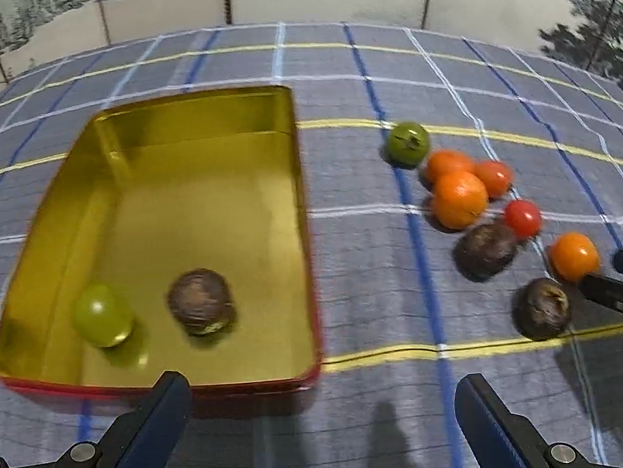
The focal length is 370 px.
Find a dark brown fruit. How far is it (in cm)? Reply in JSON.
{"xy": [201, 301], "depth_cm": 18.6}
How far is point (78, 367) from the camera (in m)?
0.18
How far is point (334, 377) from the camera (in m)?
0.19
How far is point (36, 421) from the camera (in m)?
0.16
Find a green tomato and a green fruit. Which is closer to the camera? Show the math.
Green tomato: pixel (408, 143), depth ≈ 26.3 cm
Green fruit: pixel (103, 315), depth ≈ 16.9 cm
Compare the depths: 16.9 < 26.3
Answer: green fruit
